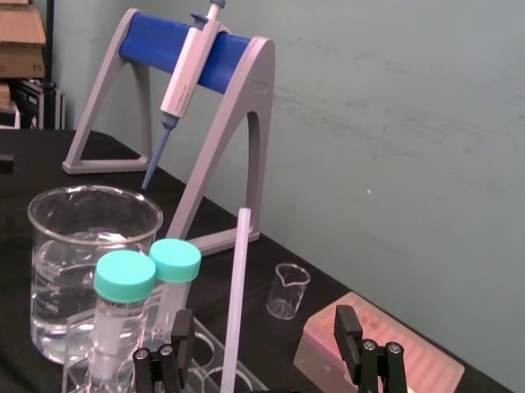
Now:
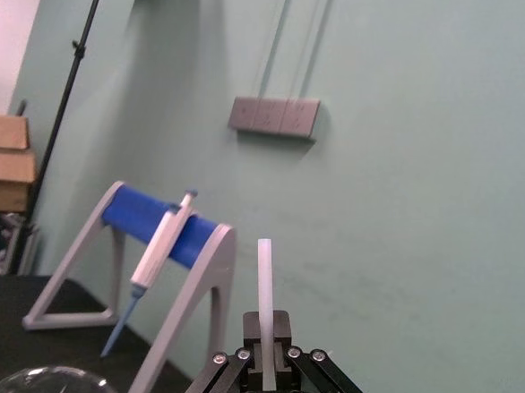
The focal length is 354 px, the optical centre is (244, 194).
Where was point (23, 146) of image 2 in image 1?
[25, 0]
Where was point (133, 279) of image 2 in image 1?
[162, 109]
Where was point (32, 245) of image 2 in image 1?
[61, 112]
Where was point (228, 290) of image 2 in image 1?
[268, 118]
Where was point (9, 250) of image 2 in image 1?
[39, 116]
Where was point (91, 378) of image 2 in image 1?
[130, 194]
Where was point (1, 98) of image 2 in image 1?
out of view
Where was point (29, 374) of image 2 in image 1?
[68, 192]
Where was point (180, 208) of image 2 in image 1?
[206, 21]
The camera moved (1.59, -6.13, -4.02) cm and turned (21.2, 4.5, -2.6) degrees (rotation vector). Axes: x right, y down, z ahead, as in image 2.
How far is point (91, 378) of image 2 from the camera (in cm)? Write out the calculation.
In image 1: (130, 194)
Lens distortion: small
With the camera's turn undone = (130, 194) rotated by (-21.2, -4.5, 2.6) degrees = (86, 327)
Disparity in y = 327 - 378 = -51 px
Pixels from centre = 327 - 194 = 133 px
Depth = (focal length · move down - pixels from centre · move ahead) / disparity = (354 · (-6.13) - 133 · (-4.02)) / (-51) = (-2170.02 - (-534.66)) / (-51) = -1635.36 / (-51) = 32.1 cm
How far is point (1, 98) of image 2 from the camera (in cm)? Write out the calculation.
In image 1: out of view, so can't triangulate
Estimated depth ≈ 232.3 cm
